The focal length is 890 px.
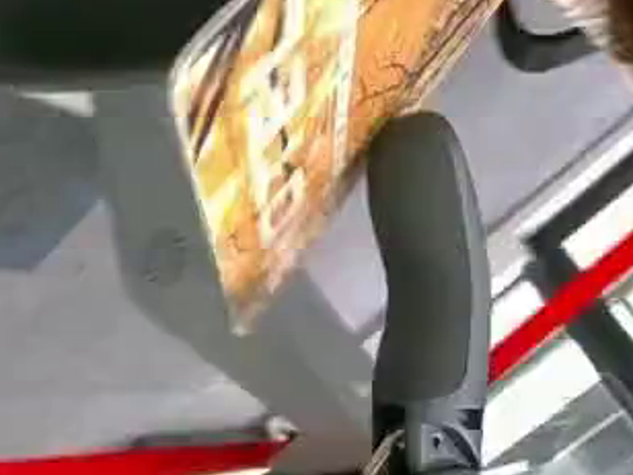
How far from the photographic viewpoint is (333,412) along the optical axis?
4.030 feet

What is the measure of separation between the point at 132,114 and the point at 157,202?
161mm

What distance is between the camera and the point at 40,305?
226.1 centimetres

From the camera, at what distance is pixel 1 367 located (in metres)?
2.378

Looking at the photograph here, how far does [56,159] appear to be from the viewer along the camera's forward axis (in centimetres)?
187.6

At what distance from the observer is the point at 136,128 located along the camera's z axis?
1.470 metres

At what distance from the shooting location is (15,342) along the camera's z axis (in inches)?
91.51

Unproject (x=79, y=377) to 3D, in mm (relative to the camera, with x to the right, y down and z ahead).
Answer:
(-682, 410, 2630)

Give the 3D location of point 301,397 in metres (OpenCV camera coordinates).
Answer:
(-0.020, 0.230, 1.264)

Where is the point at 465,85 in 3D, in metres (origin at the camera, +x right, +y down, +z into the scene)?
(0.426, -0.428, 2.540)

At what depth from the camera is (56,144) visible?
6.037 feet

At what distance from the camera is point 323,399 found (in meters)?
1.243

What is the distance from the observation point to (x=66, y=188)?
6.427ft
